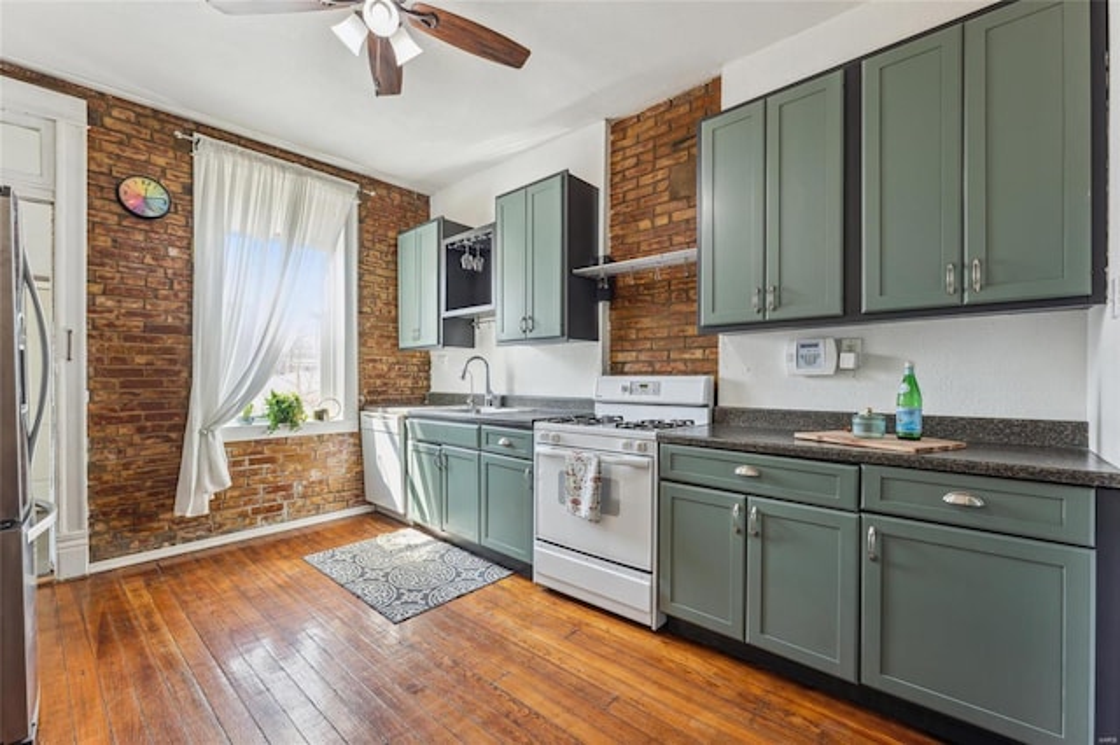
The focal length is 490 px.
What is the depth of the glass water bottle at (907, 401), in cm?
193.0
